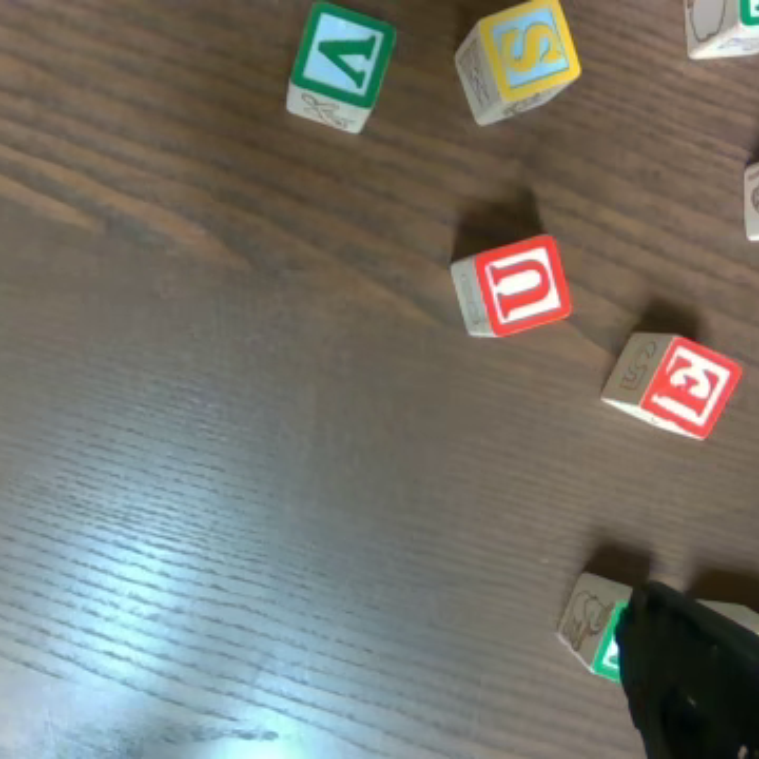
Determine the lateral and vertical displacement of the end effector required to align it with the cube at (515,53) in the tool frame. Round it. right by 0.08 meters, up by 0.07 meters
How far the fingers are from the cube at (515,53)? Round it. 0.22 meters
